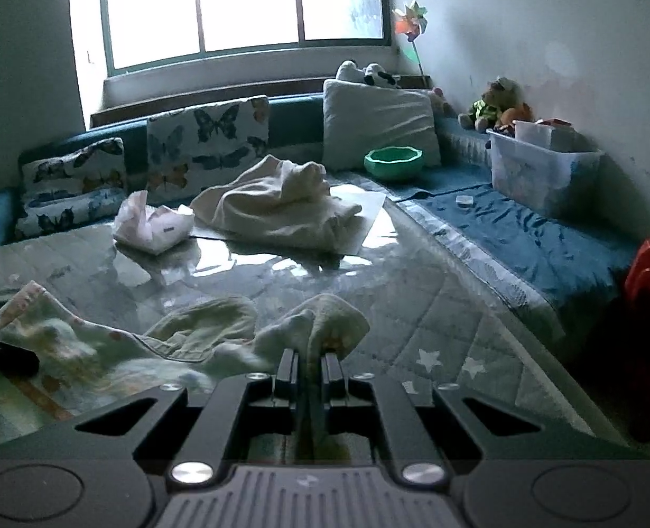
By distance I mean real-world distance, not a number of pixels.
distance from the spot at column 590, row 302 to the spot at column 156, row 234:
105 cm
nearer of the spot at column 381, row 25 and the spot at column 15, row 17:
The spot at column 15, row 17
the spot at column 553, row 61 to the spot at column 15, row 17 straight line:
270 cm
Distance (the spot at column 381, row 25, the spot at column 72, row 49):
219 cm
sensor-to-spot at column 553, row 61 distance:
131 cm
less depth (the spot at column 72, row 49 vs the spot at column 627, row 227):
The spot at column 627, row 227
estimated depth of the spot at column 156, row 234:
48 cm
